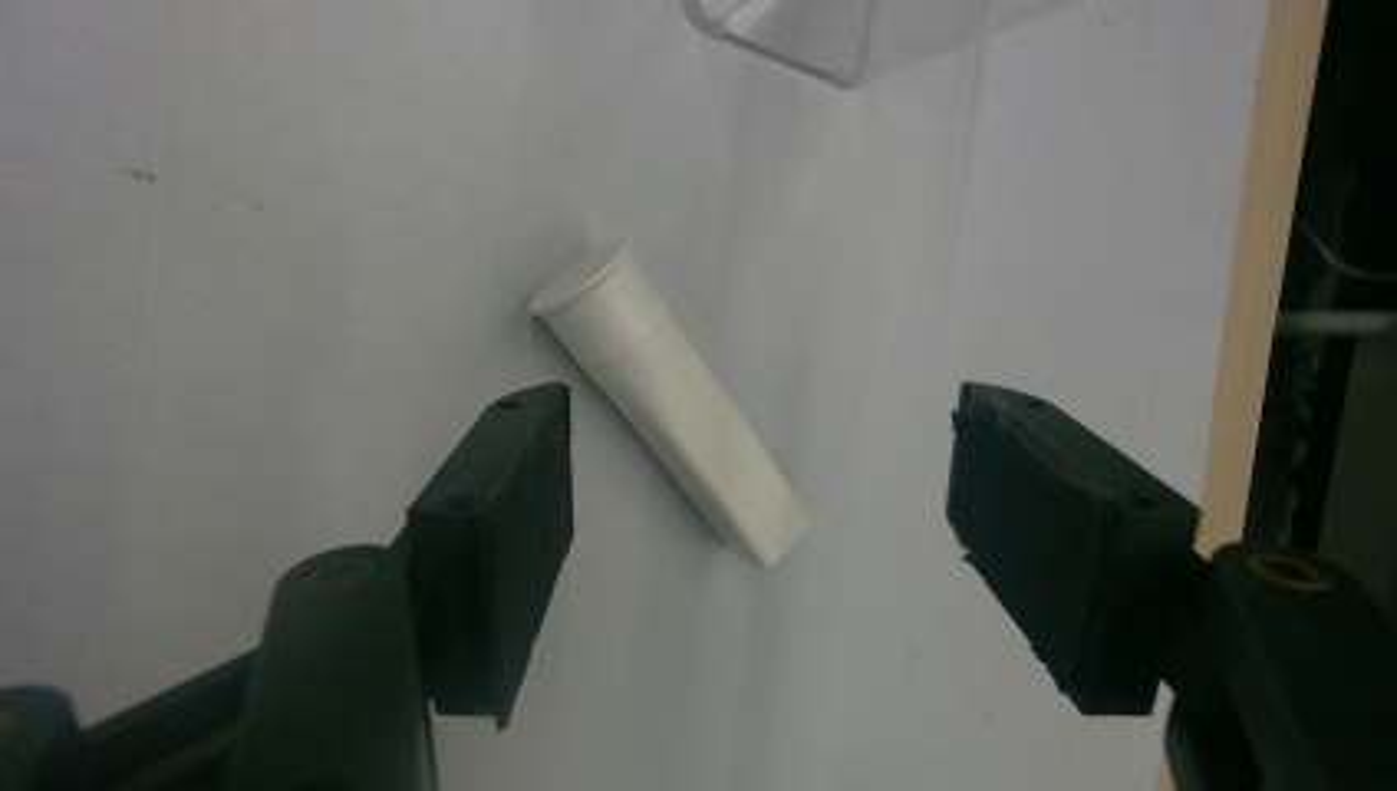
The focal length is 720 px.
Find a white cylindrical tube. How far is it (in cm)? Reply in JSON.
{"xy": [598, 304], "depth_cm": 14.9}
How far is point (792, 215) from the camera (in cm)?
19.8
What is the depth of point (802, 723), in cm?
21.8
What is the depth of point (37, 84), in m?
0.12
